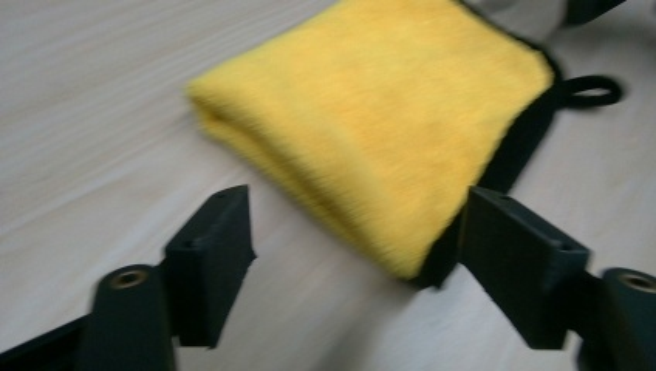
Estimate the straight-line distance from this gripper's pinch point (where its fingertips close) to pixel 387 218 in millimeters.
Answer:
38

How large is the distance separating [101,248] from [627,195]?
27.1cm

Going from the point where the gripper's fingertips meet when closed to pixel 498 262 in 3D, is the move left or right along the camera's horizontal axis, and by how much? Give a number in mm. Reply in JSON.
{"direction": "right", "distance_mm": 33}

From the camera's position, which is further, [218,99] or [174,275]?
[218,99]

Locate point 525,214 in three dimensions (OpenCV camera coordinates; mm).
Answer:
(47, 7, 80)

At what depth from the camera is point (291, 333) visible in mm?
131

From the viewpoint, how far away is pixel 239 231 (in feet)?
0.289

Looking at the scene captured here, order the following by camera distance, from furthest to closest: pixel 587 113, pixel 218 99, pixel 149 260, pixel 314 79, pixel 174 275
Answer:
pixel 587 113 > pixel 314 79 > pixel 218 99 > pixel 149 260 > pixel 174 275

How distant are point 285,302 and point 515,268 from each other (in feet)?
0.294

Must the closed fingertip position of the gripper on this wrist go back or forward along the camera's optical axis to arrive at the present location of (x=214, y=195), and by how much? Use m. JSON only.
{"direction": "back", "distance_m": 0.022}

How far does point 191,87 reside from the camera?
0.561 feet

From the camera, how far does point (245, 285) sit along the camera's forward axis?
5.44 inches

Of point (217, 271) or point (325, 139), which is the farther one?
point (325, 139)

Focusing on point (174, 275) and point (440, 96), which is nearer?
point (174, 275)

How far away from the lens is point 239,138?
0.546 ft

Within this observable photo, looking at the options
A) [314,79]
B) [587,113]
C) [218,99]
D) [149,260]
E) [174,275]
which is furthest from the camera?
[587,113]

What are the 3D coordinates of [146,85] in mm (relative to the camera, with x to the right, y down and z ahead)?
(-103, -57, 189)

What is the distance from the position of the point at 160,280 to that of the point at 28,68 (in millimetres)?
198

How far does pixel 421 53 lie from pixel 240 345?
0.200 metres

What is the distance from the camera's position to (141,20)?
8.60 inches

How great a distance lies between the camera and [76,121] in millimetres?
171

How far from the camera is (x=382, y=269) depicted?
14.9cm

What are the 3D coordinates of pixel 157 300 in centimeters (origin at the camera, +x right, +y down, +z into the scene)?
(-3.1, 2.1, 6.0)

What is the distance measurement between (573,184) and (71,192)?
25.8cm

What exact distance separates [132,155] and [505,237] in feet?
0.539

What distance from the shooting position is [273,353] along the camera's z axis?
0.414 feet

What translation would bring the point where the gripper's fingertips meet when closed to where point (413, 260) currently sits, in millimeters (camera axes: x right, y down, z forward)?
(26, 24, 27)
